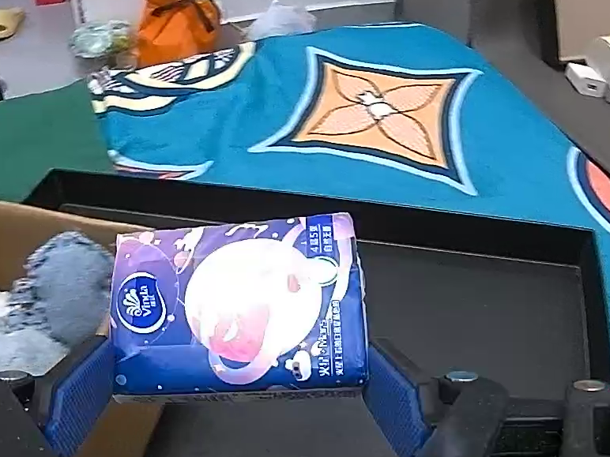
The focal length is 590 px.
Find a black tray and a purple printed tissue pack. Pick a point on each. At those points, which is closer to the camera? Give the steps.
Black tray: pixel (500, 299), depth ≈ 34.7 cm
Purple printed tissue pack: pixel (242, 306), depth ≈ 13.0 cm
Compare the depths: 13.0 < 34.7
Answer: purple printed tissue pack
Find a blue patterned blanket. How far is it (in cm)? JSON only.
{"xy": [369, 114], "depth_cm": 52.0}
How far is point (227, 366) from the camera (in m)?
0.125
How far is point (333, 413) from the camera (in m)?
0.303
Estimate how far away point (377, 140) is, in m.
0.492
